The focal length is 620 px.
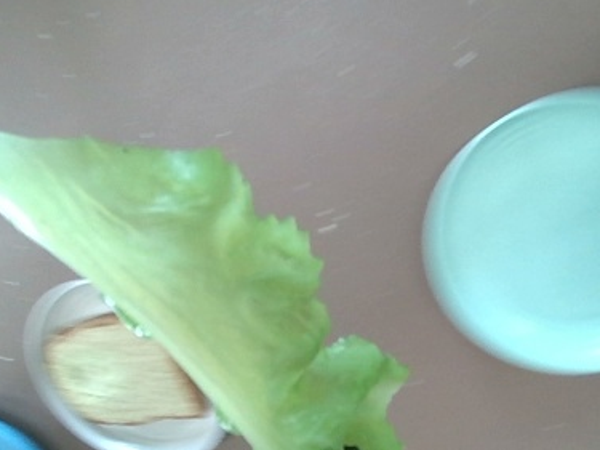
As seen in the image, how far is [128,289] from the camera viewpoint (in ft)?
0.409

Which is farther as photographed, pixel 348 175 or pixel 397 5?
pixel 348 175

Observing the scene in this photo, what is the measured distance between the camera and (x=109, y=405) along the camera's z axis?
59.9 cm

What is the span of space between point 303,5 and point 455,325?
262 mm

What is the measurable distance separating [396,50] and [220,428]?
1.197 ft

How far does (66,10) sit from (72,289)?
230mm

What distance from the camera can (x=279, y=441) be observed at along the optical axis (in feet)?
0.446

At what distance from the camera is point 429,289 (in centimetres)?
47.2

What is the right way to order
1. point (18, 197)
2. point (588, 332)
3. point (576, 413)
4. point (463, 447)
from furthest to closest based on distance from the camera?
point (463, 447) → point (576, 413) → point (588, 332) → point (18, 197)

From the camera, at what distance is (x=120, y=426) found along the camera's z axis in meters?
0.606

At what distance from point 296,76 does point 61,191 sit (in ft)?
1.124

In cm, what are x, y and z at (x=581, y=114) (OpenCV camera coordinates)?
(17.9, -7.1, 38.2)

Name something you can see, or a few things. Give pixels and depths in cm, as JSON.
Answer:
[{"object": "lettuce leaf", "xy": [188, 295], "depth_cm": 12.8}]

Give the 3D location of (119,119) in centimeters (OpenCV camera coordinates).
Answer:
(-14.3, -8.4, 51.7)

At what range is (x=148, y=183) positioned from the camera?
0.132 metres

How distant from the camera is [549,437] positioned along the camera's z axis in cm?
48.1

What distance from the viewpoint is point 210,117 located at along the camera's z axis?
0.488 m
